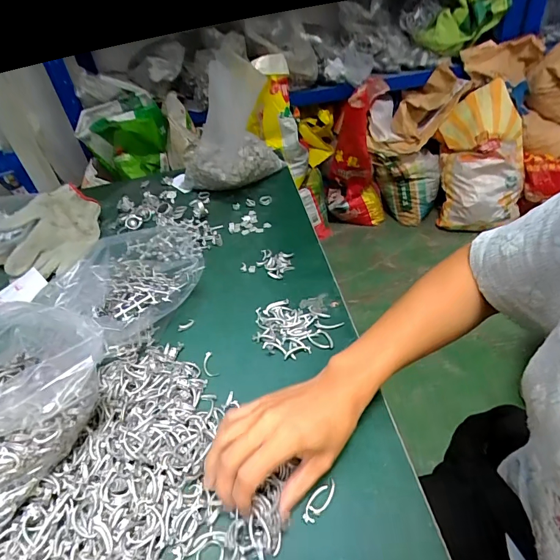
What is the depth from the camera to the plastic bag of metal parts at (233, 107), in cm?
64.9
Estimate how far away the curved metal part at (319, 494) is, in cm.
30.5
